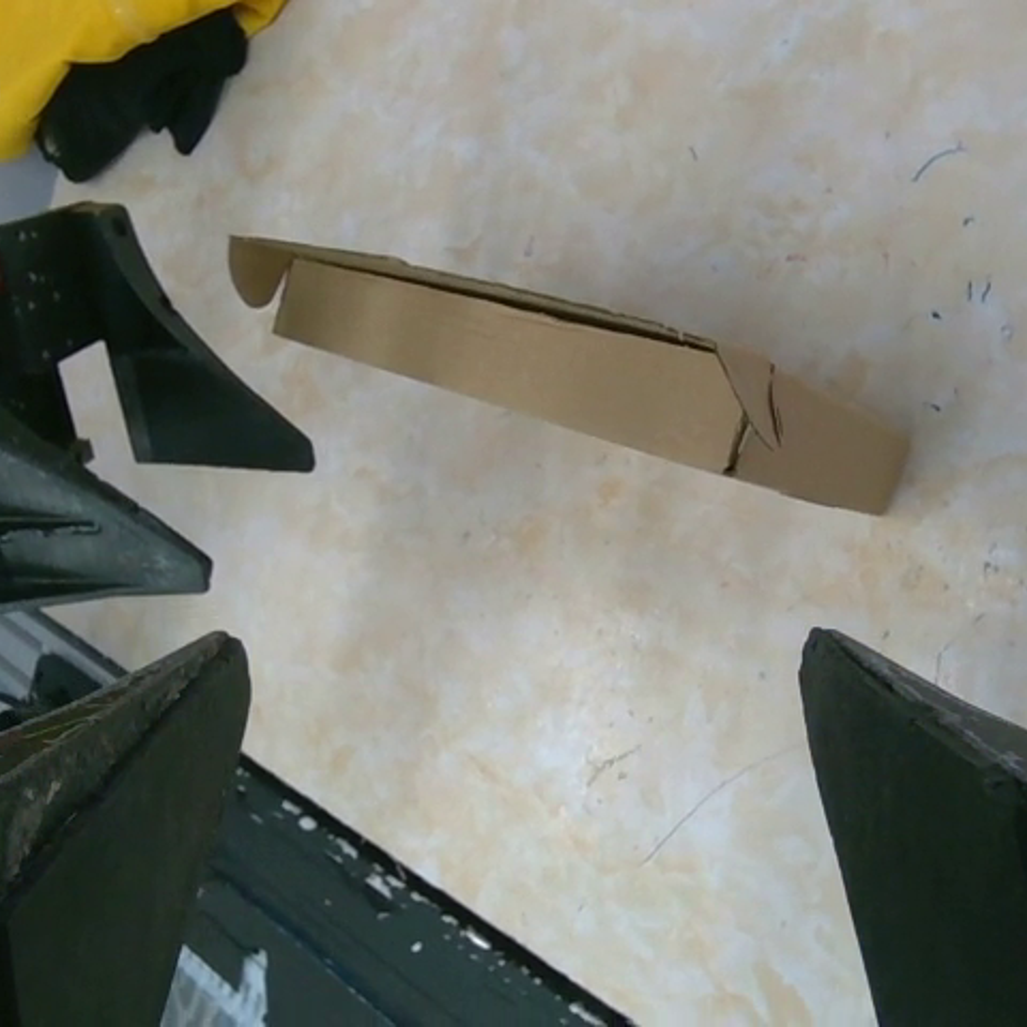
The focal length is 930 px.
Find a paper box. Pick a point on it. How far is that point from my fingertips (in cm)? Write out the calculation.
Where the fingertips would meet: pixel (523, 647), depth ≈ 14.9 cm
Paper box: pixel (561, 375), depth ≈ 26.7 cm
Ahead = object depth - fingertip depth = 26.7 - 14.9 = 11.8 cm
Right of the fingertips ≈ 0.8 cm
Down from the fingertips ≈ -6.2 cm
Total distance = √(ahead² + right² + down²) = √(11.8² + 0.8² + (-6.2)²) = 13.4 cm
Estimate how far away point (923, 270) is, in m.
0.342
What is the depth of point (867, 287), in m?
0.354
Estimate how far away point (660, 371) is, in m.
0.248
